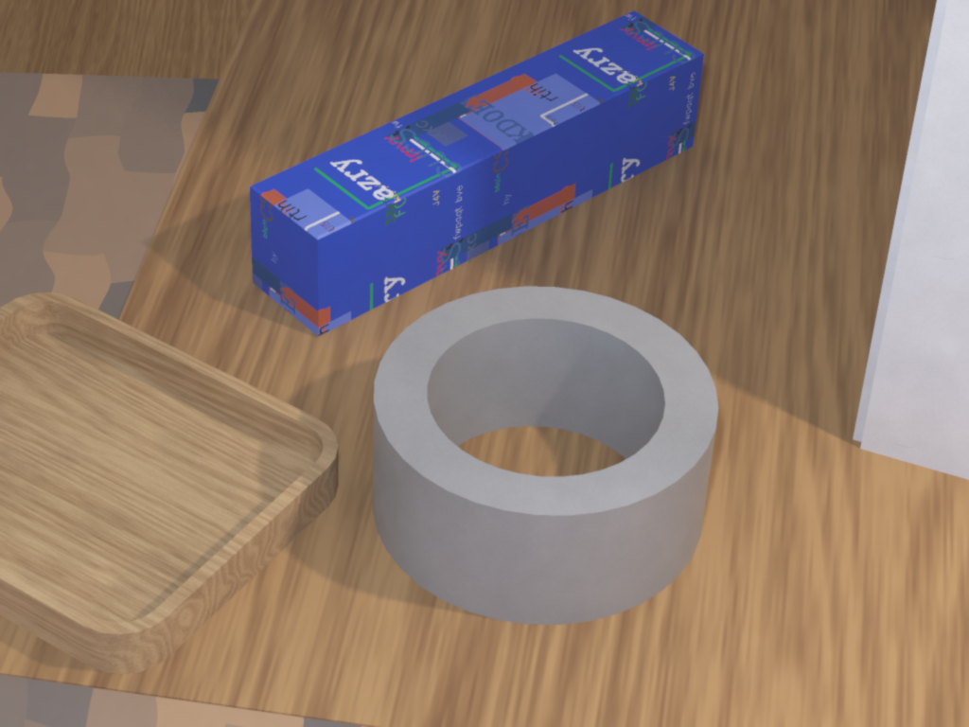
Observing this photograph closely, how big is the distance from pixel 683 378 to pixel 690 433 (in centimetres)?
2.6

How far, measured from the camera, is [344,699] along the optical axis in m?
0.719

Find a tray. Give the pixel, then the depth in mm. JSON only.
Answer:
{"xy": [138, 484], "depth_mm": 781}

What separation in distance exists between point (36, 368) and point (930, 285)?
0.306 metres

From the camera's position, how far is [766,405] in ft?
2.717

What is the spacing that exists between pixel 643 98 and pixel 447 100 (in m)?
0.077

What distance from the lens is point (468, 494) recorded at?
71.9 centimetres

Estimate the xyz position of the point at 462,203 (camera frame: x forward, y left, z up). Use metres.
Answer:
(0.861, 0.008, 0.058)

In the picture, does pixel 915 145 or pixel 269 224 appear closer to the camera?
pixel 915 145

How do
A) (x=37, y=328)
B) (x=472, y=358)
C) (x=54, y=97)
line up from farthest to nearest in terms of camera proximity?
(x=54, y=97)
(x=37, y=328)
(x=472, y=358)

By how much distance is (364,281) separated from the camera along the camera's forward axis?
0.847 metres

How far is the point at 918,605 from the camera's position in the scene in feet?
2.487

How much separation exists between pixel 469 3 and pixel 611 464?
0.291 meters

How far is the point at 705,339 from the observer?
0.854 m

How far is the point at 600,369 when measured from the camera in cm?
79.1

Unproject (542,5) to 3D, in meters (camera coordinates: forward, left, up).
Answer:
(1.020, -0.025, 0.154)

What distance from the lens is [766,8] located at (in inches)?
40.33

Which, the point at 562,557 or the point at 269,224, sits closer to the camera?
the point at 562,557
